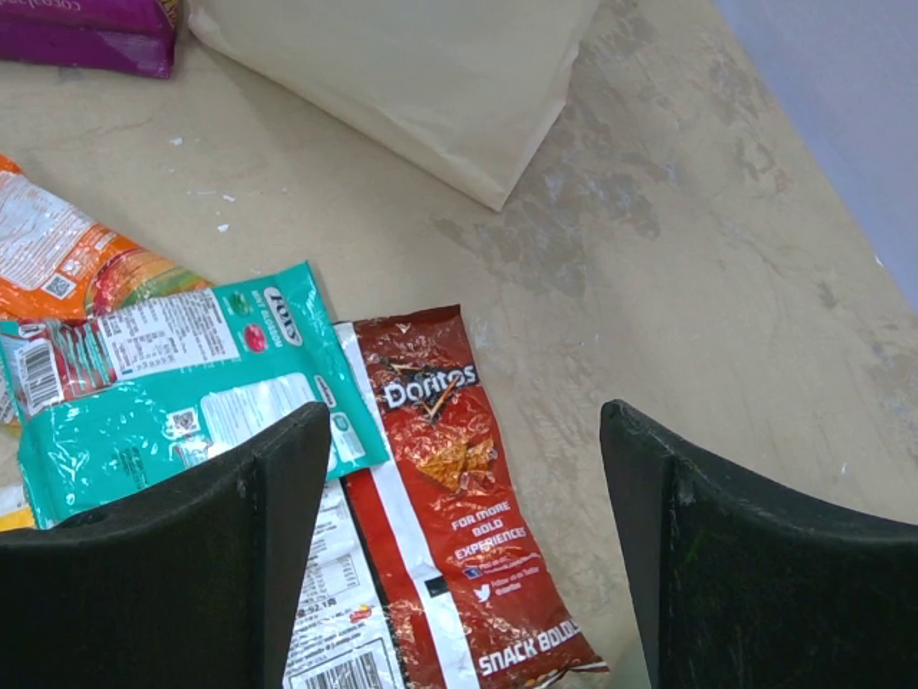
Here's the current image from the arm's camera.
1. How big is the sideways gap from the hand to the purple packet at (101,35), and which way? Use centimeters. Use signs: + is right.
-23.3
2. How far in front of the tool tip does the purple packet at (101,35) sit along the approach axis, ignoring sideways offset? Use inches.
11.8
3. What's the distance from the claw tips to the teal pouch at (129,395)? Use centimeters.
20.7
